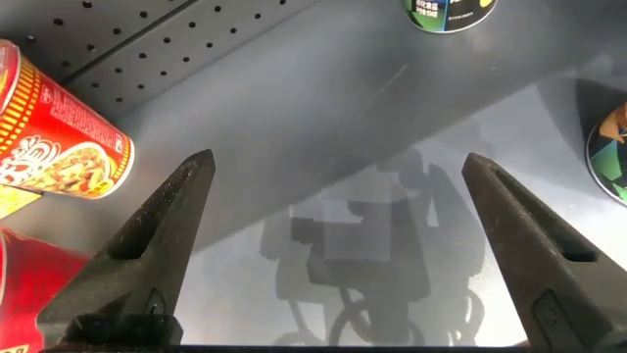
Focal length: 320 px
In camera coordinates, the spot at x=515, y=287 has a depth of 9.4 centimeters.
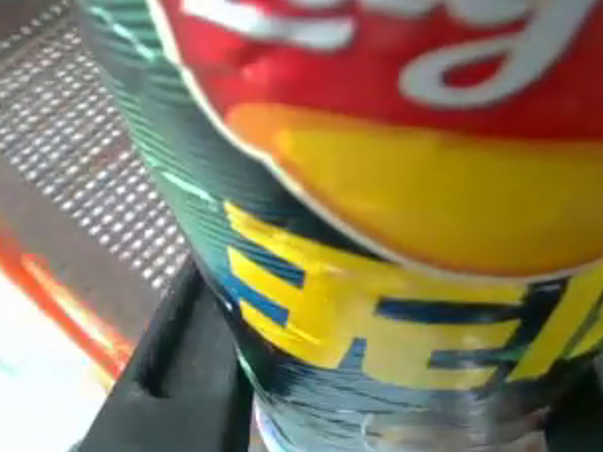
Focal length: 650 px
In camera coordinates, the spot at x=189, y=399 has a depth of 8.1 centimeters.
